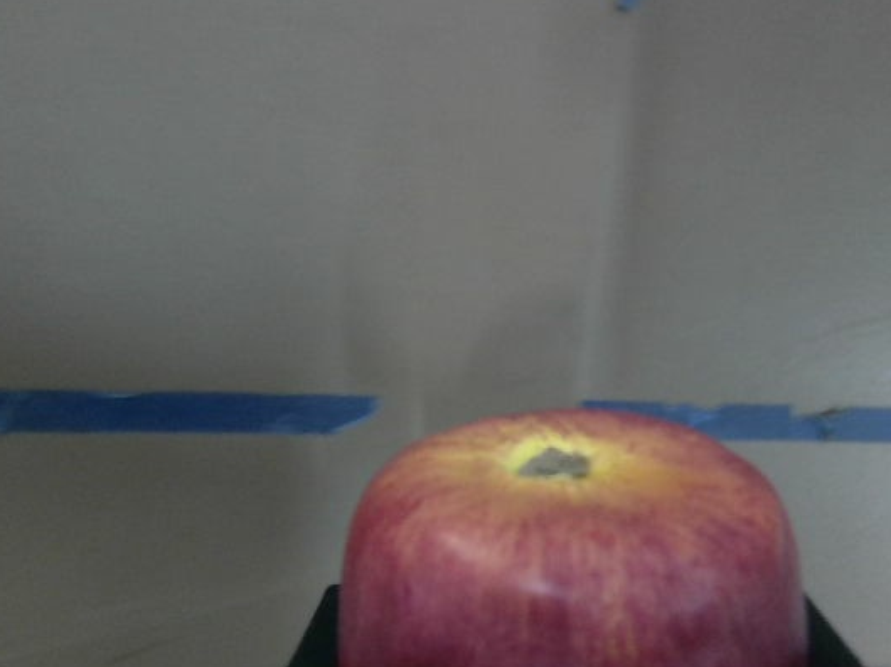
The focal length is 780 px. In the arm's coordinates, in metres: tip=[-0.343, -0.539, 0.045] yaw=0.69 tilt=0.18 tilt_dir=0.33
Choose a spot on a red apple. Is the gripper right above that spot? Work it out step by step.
Red apple: at (556, 570)
Going straight down, the gripper lands at: (556, 610)
Gap right in the picture: about -0.005 m
Gap up in the picture: about 0.020 m
Picture right, in the arm's axes = (cos(yaw), sin(yaw)) = (cos(0.69), sin(0.69)) = (0.771, 0.637)
Picture up, in the arm's axes = (-sin(yaw), cos(yaw)) = (-0.637, 0.771)
Move = gap right * picture right + gap up * picture up = -0.005 * (0.771, 0.637) + 0.020 * (-0.637, 0.771) = (-0.017, 0.012) m
Goal = tip + move = (-0.343, -0.539) + (-0.017, 0.012) = (-0.360, -0.527) m
Distance to move = sqrt((-0.017)^2 + 0.012^2) = 0.021 m
Lined up (within 0.02 m)? 0.021 >= 0.02, so no
